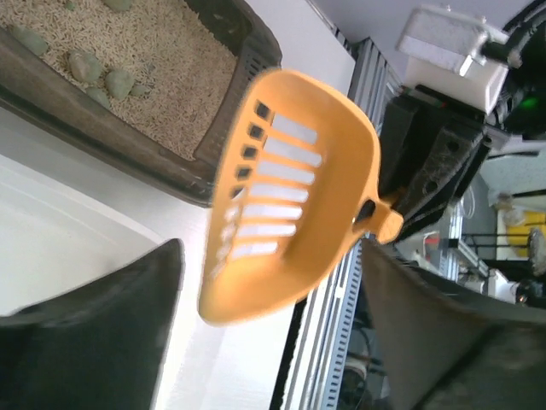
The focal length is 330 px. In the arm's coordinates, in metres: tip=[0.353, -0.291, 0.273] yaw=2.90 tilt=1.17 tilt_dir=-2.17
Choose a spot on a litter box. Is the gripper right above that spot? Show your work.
Litter box: pixel (35, 91)
Where the gripper would land: (253, 248)
Error right in the picture ≈ -0.085 m
Error up in the picture ≈ 0.120 m
Picture right, in the arm's axes = (cos(yaw), sin(yaw)) = (cos(2.90), sin(2.90)) = (-0.971, 0.239)
Picture up, in the arm's axes = (-sin(yaw), cos(yaw)) = (-0.239, -0.971)
Move = error right × picture right + error up × picture up = -0.085 × (-0.971, 0.239) + 0.120 × (-0.239, -0.971) = (0.054, -0.137) m
Goal = tip + move = (0.353, -0.291) + (0.054, -0.137) = (0.407, -0.428) m
Distance to move = √(0.054² + (-0.137)²) = 0.147 m
Lined up (within 0.02 m)? 0.147 ≥ 0.02, so no
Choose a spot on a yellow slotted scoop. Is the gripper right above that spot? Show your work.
Yellow slotted scoop: pixel (281, 243)
Where the gripper would land: (253, 248)
Error right in the picture ≈ 0.026 m
Error up in the picture ≈ 0.003 m
Picture right, in the arm's axes = (cos(yaw), sin(yaw)) = (cos(2.90), sin(2.90)) = (-0.971, 0.239)
Picture up, in the arm's axes = (-sin(yaw), cos(yaw)) = (-0.239, -0.971)
Move = error right × picture right + error up × picture up = 0.026 × (-0.971, 0.239) + 0.003 × (-0.239, -0.971) = (-0.026, 0.003) m
Goal = tip + move = (0.353, -0.291) + (-0.026, 0.003) = (0.327, -0.288) m
Distance to move = √((-0.026)² + 0.003²) = 0.026 m
Lined up (within 0.02 m)? 0.026 ≥ 0.02, so no
